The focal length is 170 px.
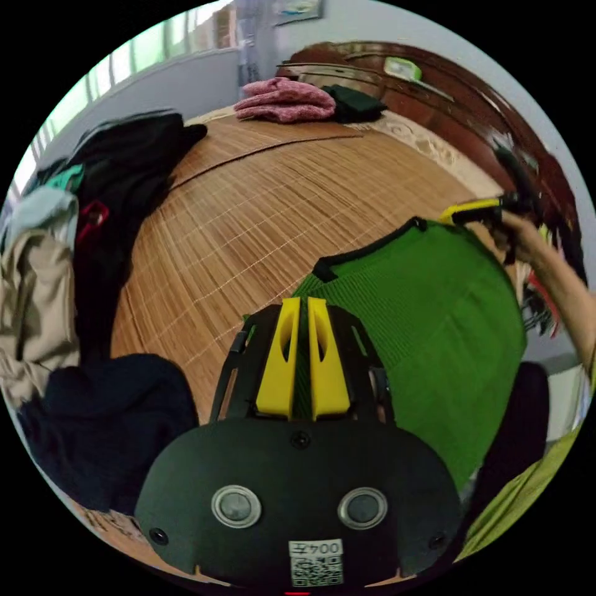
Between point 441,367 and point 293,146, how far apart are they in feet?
2.366

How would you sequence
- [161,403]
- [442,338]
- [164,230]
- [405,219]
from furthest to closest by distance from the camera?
1. [405,219]
2. [164,230]
3. [442,338]
4. [161,403]

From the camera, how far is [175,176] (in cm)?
37.8

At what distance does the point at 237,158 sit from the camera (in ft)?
1.353

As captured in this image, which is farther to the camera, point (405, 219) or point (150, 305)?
point (405, 219)

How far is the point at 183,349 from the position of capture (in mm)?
230

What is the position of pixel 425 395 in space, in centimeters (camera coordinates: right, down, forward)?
(17.9, 12.9, 19.2)

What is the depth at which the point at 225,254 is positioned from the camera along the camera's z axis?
0.292 meters

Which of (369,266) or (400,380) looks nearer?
(400,380)

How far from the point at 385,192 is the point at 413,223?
131 mm

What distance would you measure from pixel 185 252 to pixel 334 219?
30.8 centimetres

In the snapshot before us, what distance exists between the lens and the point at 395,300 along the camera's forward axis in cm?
25.9

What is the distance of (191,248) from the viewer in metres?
0.292

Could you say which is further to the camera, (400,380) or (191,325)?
(191,325)

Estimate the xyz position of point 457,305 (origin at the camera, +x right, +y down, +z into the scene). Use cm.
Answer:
(30.8, 0.1, 26.2)

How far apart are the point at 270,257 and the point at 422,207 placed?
1.520 feet

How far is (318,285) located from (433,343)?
8.21 inches

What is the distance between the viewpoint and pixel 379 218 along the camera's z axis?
35.0 centimetres

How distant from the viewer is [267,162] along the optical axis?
40.6 centimetres

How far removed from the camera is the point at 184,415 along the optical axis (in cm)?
18.2

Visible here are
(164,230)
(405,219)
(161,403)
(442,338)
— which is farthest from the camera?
(405,219)

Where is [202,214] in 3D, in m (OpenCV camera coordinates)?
(-0.216, -0.199, 0.324)

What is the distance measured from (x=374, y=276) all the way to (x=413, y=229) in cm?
20.5
